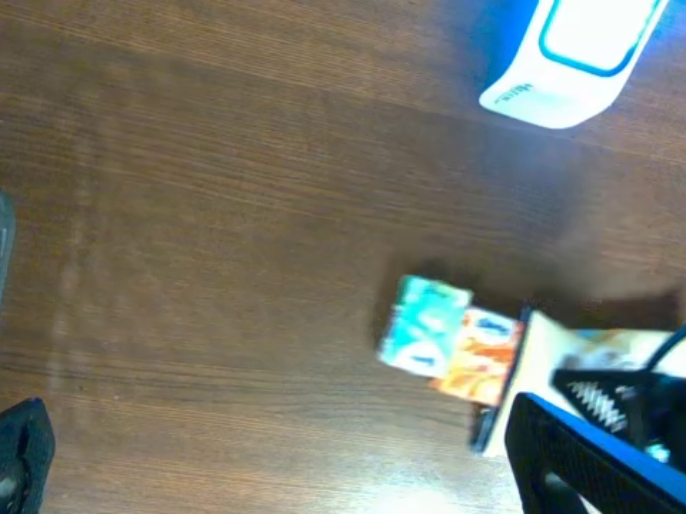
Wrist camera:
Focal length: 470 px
(1) In the camera on the hand, the white scanner seen at (575, 57) is how much up or down from the gripper center line? Use centimeters. Answer in JSON. Count down as positive.
Solution: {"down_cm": -5.6}
(2) Where's the white scanner seen at (575, 57) relative to the claw, left or right? Answer in JSON.
Solution: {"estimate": "right"}
(3) how far forward along the gripper's pointing direction is the white scanner seen at (575, 57) relative to the finger tips
Use centimeters. Answer in JSON.
Solution: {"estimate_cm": 29.6}
